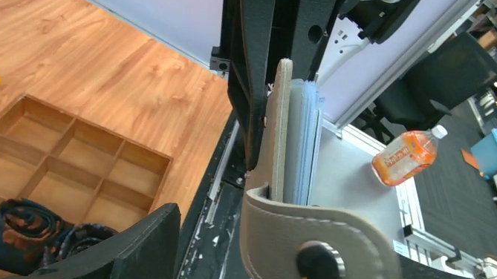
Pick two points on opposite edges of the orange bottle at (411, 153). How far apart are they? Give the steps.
Actual span: about 10.4 cm
Edges: (400, 136), (422, 170)
Span in pixels = sqrt((422 - 400)^2 + (170 - 136)^2) = 40 px
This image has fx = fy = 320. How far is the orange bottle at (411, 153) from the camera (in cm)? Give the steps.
Distance from the camera = focal length * actual span / span in pixels = 320 * 10.4 / 40 = 83.2 cm
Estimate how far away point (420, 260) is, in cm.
78.6
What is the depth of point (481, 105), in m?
4.417
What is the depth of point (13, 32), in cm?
61.6
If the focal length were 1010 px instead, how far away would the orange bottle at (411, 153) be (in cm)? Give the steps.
Distance from the camera = focal length * actual span / span in pixels = 1010 * 10.4 / 40 = 262.6 cm
